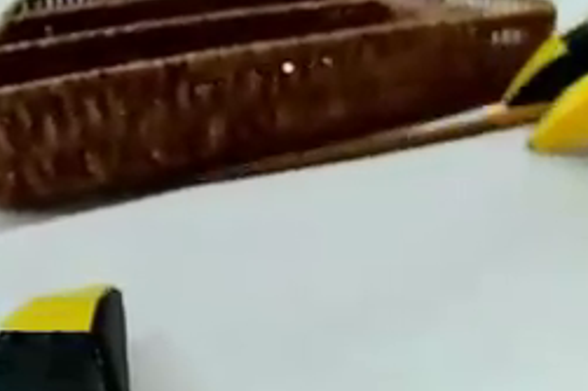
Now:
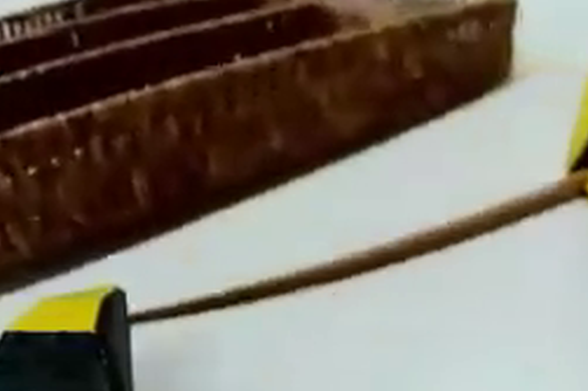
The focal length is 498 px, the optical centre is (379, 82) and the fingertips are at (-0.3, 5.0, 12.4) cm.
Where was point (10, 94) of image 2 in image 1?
[95, 46]
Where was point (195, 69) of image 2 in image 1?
[276, 37]
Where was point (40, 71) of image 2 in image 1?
[125, 30]
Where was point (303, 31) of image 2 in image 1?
[366, 19]
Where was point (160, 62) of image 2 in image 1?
[238, 31]
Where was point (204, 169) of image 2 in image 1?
[273, 124]
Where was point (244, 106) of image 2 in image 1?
[316, 73]
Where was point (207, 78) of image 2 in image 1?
[287, 46]
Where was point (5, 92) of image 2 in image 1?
[90, 44]
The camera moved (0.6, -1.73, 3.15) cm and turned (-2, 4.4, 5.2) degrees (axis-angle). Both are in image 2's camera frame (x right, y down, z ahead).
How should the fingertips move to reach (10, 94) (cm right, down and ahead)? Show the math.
Match in image 1: (95, 46)
Lens distortion: too large to triangulate
Estimated depth ~ 19.2 cm
Right of the camera ~ -17.9 cm
Down from the camera ~ 0.6 cm
From the fingertips = (right, down, depth) - fingertips = (-17.9, 0.6, 19.2) - (-0.3, 5.0, 12.4) = (-17.6, -4.4, 6.8) cm
Between the fingers? no
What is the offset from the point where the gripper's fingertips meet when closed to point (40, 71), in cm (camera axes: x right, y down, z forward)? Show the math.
Match in image 1: (125, 30)
Lens distortion: noticeable, but triangulation still works here
Corrected for the turn = (125, 30) rotated by (2, -4.4, -5.2) degrees = (69, 36)
Disparity in y = 36 - 71 = -35 px
Pixels from centre = 36 - 82 = -46 px
Depth = (focal length * move down - pixels from centre * move ahead) / disparity = (498 * (-1.73) - (-46) * 3.15) / (-35) = (-861.54 - (-144.9)) / (-35) = -716.64 / (-35) = 20.5 cm
Right of the camera ~ -16.8 cm
Down from the camera ~ -0.5 cm
From the fingertips = (right, down, depth) - fingertips = (-16.8, -0.5, 20.5) - (-0.3, 5.0, 12.4) = (-16.5, -5.5, 8.1) cm
Between the fingers? no
